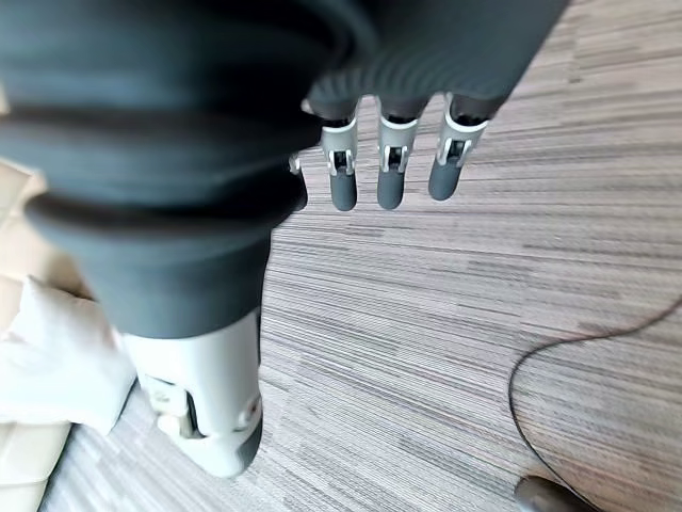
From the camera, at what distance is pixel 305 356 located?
826mm

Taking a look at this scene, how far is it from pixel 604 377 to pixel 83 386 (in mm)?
1296

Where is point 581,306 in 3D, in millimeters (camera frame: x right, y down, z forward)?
(429, 58, 568)

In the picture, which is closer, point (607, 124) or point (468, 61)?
point (468, 61)

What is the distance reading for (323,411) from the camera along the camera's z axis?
752 mm

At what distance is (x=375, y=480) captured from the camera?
648mm

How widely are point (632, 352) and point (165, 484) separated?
42.81 inches

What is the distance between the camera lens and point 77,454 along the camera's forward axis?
116.0 cm

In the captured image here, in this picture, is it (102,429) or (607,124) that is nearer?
(607,124)

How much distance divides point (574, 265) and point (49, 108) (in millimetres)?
723

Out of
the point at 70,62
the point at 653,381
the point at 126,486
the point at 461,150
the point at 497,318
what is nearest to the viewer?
the point at 70,62

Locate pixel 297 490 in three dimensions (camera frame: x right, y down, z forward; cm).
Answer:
(-6.0, 46.5, 72.2)

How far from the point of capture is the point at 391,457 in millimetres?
648

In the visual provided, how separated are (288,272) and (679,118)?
0.856 m

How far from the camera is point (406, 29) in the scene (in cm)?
6.2

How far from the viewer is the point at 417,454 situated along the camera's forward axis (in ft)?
2.053

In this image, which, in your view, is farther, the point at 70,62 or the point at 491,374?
the point at 491,374

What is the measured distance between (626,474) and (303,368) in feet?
1.952

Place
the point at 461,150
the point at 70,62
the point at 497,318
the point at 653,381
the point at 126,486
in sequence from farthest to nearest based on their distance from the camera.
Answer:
1. the point at 126,486
2. the point at 497,318
3. the point at 653,381
4. the point at 461,150
5. the point at 70,62

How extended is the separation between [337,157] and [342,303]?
0.697 metres

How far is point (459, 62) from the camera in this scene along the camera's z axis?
7.1 centimetres

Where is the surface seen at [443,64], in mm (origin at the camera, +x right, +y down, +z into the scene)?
(25, -44, 72)

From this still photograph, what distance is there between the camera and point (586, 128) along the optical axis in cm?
65.0
